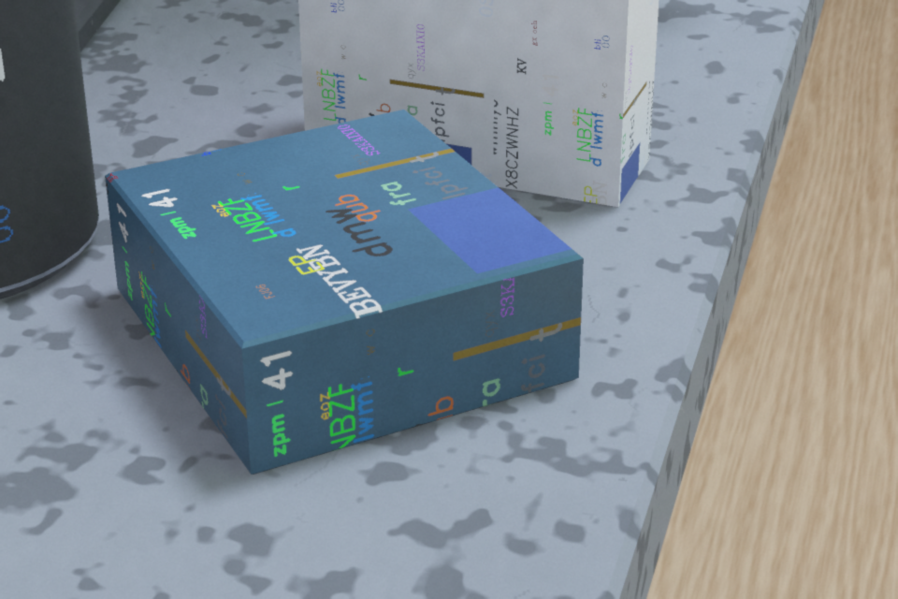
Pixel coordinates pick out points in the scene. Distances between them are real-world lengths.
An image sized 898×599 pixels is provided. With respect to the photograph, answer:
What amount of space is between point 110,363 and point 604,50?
0.131 metres

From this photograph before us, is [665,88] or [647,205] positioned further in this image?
[665,88]

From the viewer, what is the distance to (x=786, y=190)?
6.822 feet

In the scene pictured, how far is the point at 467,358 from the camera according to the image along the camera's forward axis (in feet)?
1.123

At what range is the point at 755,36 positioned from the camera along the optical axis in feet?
1.694

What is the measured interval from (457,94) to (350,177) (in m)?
0.060

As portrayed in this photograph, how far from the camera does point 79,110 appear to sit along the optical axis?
38.9 centimetres

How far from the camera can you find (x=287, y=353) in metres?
0.322

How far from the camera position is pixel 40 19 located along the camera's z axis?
36.6 centimetres

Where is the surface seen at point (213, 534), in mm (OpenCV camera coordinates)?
(-42, 42, 316)

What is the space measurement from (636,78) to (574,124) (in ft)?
0.059

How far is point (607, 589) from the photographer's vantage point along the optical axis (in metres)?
0.303

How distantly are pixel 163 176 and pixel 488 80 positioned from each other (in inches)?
3.39

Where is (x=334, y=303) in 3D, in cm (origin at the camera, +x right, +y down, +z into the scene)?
(-2.1, 0.1, 32.9)

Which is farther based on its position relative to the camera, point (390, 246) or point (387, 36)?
point (387, 36)

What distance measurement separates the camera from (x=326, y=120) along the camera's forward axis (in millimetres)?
440

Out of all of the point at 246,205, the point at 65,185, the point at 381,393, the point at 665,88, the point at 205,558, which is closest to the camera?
the point at 205,558
